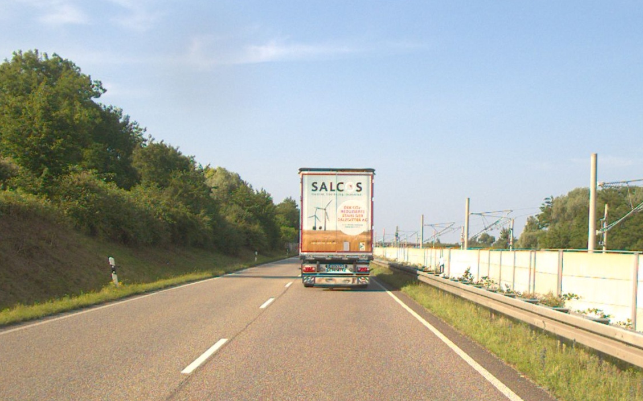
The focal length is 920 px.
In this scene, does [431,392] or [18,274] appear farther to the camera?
[18,274]

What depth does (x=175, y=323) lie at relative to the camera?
1765 centimetres

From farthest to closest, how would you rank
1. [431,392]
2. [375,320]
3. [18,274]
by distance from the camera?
[18,274]
[375,320]
[431,392]

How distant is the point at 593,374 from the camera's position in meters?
10.0

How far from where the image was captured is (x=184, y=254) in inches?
2478

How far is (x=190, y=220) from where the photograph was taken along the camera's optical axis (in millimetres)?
69170

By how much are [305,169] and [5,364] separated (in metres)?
20.2

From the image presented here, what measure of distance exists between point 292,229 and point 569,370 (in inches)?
833

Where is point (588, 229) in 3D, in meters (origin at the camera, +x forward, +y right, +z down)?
(42.67, 12.51, 1.29)

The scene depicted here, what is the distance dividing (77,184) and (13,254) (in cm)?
1832

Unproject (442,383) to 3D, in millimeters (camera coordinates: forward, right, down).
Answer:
(10249, 1364, 1961)

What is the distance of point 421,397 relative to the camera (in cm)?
930

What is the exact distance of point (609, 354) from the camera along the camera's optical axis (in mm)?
11055

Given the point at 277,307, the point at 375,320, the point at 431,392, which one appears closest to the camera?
the point at 431,392

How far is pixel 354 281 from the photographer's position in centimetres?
3084

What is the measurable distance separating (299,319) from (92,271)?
1816 cm

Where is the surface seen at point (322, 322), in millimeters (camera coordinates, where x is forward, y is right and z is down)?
(18372, 14, 2338)

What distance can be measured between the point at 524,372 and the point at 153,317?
990 cm

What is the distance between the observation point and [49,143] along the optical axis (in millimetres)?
41747

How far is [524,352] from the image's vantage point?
1222 cm

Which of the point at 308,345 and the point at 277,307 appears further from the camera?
the point at 277,307

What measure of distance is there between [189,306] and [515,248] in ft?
134

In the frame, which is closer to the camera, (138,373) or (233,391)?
(233,391)
